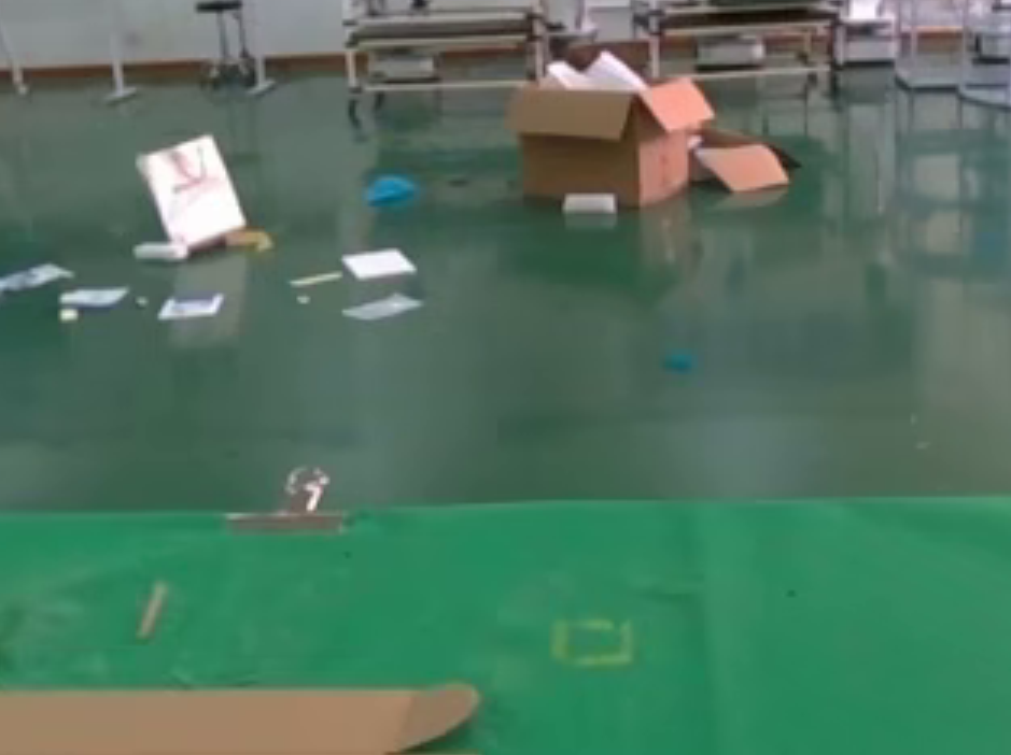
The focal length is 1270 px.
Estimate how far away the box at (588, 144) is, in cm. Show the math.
True span ≈ 57.4 cm
Edge pixels: (522, 146), (687, 142)
Span in the image = sqrt((687 - 522)^2 + (146 - 142)^2) = 165 px
Distance from the camera = focal length * true span / span in the image = 1270 * 57.4 / 165 = 441.8 cm
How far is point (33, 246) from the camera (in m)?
4.26
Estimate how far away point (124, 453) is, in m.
2.76
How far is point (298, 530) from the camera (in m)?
0.75
